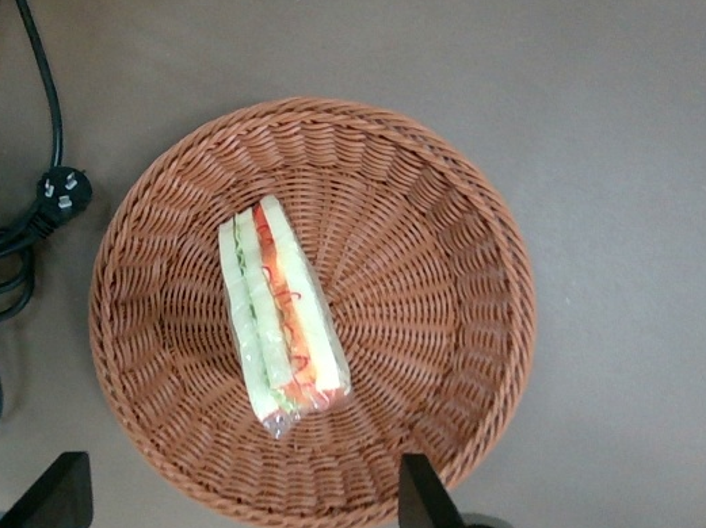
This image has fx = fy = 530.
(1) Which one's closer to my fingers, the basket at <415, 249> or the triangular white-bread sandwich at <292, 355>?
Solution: triangular white-bread sandwich
